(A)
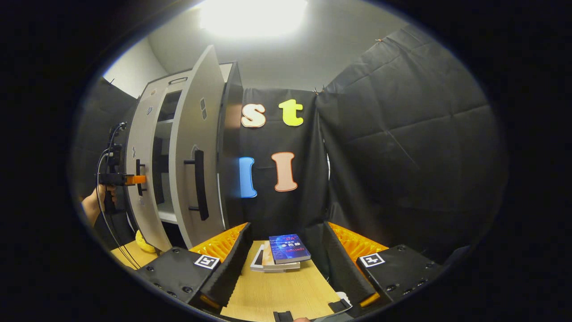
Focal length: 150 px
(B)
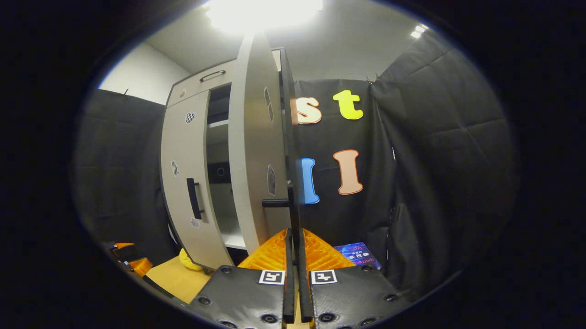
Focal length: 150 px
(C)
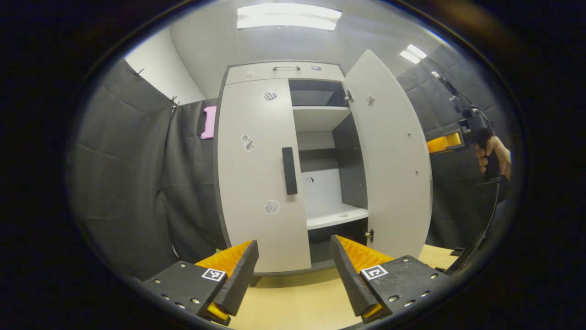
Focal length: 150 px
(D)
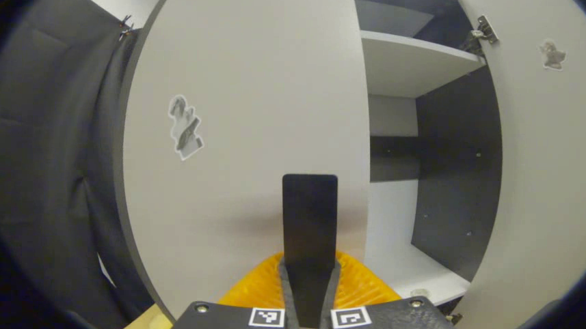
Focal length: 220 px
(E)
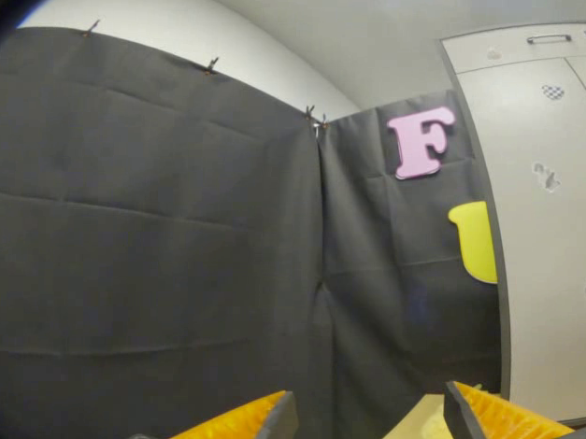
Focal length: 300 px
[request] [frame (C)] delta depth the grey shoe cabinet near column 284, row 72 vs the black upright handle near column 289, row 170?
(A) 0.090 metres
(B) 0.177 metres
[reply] A
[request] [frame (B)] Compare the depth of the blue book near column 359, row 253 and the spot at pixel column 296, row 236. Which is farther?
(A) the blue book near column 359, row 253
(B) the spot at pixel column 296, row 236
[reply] A
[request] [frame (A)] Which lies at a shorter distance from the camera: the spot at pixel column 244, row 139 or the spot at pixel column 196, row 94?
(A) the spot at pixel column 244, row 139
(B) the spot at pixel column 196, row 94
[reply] B
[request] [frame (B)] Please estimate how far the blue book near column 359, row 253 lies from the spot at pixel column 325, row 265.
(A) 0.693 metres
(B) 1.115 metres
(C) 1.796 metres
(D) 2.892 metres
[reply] A
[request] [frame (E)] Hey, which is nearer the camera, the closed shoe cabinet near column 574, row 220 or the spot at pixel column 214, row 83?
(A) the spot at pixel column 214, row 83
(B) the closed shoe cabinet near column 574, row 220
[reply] B
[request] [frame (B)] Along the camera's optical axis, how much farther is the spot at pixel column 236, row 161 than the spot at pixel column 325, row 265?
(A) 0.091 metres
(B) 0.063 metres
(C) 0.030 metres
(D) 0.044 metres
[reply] D
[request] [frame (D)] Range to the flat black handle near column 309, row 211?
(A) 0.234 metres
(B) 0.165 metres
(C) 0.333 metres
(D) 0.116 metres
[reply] D
